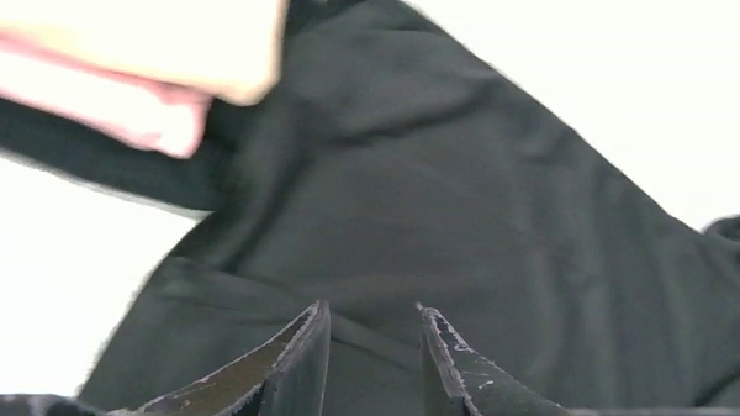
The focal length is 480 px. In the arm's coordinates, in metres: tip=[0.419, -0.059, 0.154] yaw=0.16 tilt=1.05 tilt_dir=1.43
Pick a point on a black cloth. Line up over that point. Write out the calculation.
Black cloth: pixel (398, 177)
Spot straight below the gripper: (271, 310)
Error right in the image ≈ 0.077 m
Error up in the image ≈ 0.086 m
Image right, in the arm's axes = (cos(yaw), sin(yaw)) = (cos(0.16), sin(0.16)) = (0.987, 0.159)
Image up, in the arm's axes = (-sin(yaw), cos(yaw)) = (-0.159, 0.987)
Move = error right × image right + error up × image up = 0.077 × (0.987, 0.159) + 0.086 × (-0.159, 0.987) = (0.062, 0.097) m
Target = tip + move = (0.419, -0.059) + (0.062, 0.097) = (0.481, 0.038) m
Length of the move = √(0.062² + 0.097²) = 0.115 m
Lined up before moving (within 0.02 m)? 0.115 ≥ 0.02, so no
